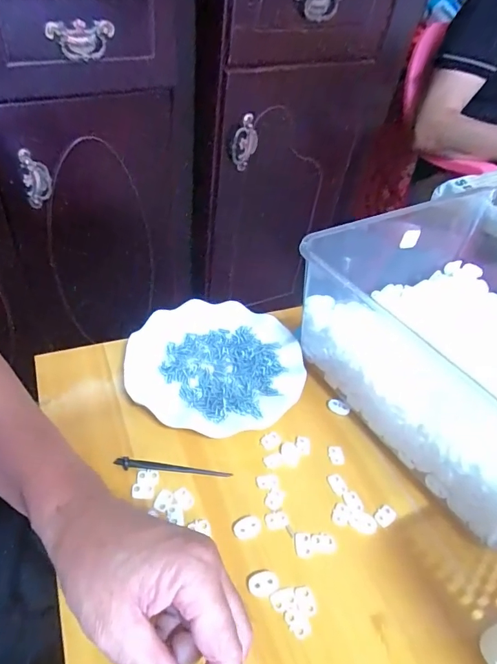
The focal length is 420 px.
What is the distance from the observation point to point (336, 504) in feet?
1.180

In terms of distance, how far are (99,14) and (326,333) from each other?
0.513 meters

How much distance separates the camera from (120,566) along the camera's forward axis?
7.84 inches

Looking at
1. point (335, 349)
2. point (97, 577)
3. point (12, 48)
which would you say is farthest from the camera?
point (12, 48)

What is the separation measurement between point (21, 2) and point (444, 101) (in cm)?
84.0

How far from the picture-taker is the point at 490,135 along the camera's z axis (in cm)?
97.4

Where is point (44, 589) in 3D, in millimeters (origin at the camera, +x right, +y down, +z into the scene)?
(-194, 245, 365)

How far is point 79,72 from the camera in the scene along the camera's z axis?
1.960 feet

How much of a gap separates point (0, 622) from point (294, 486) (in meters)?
0.277

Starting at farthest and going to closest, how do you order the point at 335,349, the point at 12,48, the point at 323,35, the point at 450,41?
the point at 450,41 > the point at 323,35 > the point at 12,48 > the point at 335,349

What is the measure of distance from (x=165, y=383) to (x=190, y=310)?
10.4cm

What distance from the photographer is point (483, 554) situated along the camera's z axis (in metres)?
0.345

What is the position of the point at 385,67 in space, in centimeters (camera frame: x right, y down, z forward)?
(24.6, -47.9, 84.4)

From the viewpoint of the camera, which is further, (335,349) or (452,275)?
(452,275)

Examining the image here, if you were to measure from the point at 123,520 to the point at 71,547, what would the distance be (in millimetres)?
30

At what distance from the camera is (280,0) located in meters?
0.694

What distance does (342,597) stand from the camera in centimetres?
30.6

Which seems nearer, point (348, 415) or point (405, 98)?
point (348, 415)

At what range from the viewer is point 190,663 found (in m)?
0.222

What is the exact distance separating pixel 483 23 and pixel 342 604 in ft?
3.805

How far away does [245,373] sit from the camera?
1.475 feet

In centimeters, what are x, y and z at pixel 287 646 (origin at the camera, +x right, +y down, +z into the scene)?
(2.7, 21.9, 27.8)
